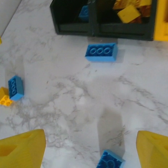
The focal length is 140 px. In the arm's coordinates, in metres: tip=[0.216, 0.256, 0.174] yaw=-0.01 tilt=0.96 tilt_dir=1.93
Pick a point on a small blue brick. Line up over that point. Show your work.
Small blue brick: at (109, 161)
Where the gripper would land: (137, 144)
Error right in the image ~ -0.043 m
Error up in the image ~ -0.024 m
Image right, in the arm's axes = (cos(yaw), sin(yaw)) = (cos(-0.01), sin(-0.01)) = (1.000, -0.010)
Image up, in the arm's axes = (-sin(yaw), cos(yaw)) = (0.010, 1.000)
Move = error right * image right + error up * image up = -0.043 * (1.000, -0.010) + (-0.024) * (0.010, 1.000) = (-0.043, -0.024) m
Goal = tip + move = (0.216, 0.256) + (-0.043, -0.024) = (0.173, 0.232) m
Length of the move = sqrt((-0.043)**2 + (-0.024)**2) = 0.049 m
Already lined up (within 0.02 m)? 0.049 >= 0.02, so no
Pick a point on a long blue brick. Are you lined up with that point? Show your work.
Long blue brick: at (101, 52)
Where the gripper would land: (137, 144)
Error right in the image ~ -0.044 m
Error up in the image ~ 0.171 m
Image right, in the arm's axes = (cos(yaw), sin(yaw)) = (cos(-0.01), sin(-0.01)) = (1.000, -0.010)
Image up, in the arm's axes = (-sin(yaw), cos(yaw)) = (0.010, 1.000)
Move = error right * image right + error up * image up = -0.044 * (1.000, -0.010) + 0.171 * (0.010, 1.000) = (-0.042, 0.171) m
Goal = tip + move = (0.216, 0.256) + (-0.042, 0.171) = (0.174, 0.427) m
Length of the move = sqrt((-0.042)**2 + 0.171**2) = 0.176 m
Lined up (within 0.02 m)? 0.176 >= 0.02, so no
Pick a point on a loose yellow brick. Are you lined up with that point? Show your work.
Loose yellow brick: at (3, 96)
Where the gripper would land: (137, 144)
Error right in the image ~ -0.319 m
Error up in the image ~ 0.117 m
Image right, in the arm's axes = (cos(yaw), sin(yaw)) = (cos(-0.01), sin(-0.01)) = (1.000, -0.010)
Image up, in the arm's axes = (-sin(yaw), cos(yaw)) = (0.010, 1.000)
Move = error right * image right + error up * image up = -0.319 * (1.000, -0.010) + 0.117 * (0.010, 1.000) = (-0.318, 0.120) m
Goal = tip + move = (0.216, 0.256) + (-0.318, 0.120) = (-0.102, 0.376) m
Length of the move = sqrt((-0.318)**2 + 0.120**2) = 0.340 m
Lined up (within 0.02 m)? 0.340 >= 0.02, so no
